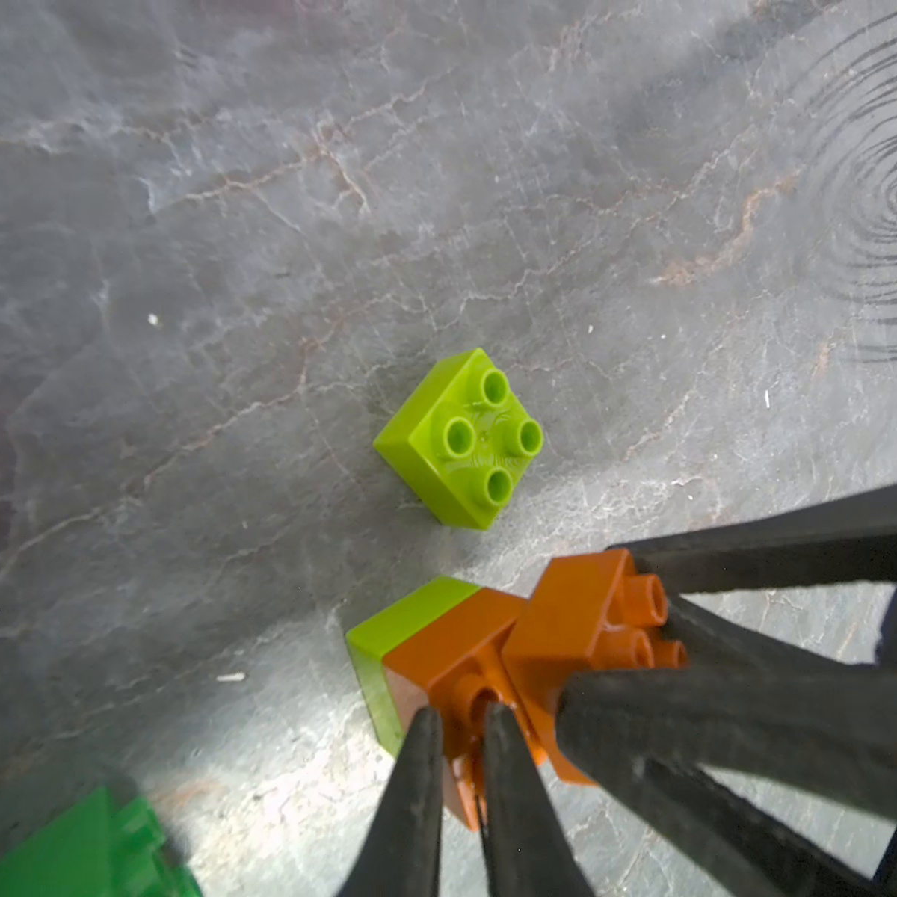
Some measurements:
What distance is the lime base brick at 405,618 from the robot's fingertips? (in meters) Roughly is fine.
Roughly 0.03 meters.
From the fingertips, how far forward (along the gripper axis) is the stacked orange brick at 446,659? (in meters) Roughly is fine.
0.01 meters ahead.
